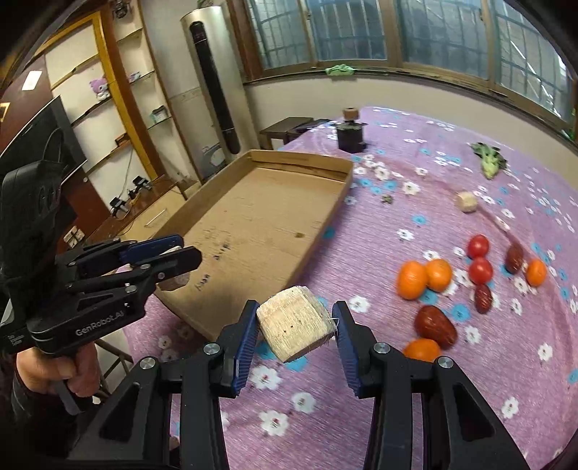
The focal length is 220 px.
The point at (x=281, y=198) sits three hundred thirty-one millimetres from the camera.
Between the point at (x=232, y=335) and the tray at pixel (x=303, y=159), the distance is three hundred twenty-seven millimetres.
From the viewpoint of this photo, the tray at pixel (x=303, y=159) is three hundred fifty-two millimetres away.
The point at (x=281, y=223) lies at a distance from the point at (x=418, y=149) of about three hundred fifty-five millimetres.
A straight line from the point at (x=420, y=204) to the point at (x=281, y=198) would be two hundred seven millimetres long.
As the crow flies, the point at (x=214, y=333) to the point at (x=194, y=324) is thirty-six millimetres.
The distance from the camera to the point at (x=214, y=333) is two hundred five millimetres.
